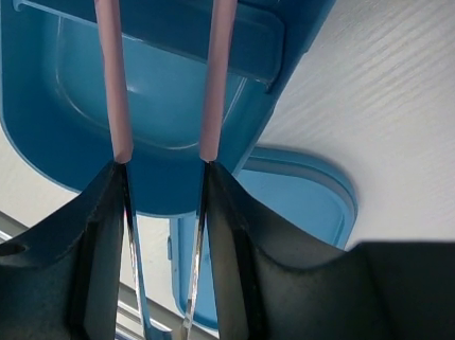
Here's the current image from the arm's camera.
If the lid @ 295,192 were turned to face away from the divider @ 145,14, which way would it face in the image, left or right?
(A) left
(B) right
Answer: B
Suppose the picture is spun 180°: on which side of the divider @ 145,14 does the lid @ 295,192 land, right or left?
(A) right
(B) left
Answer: B
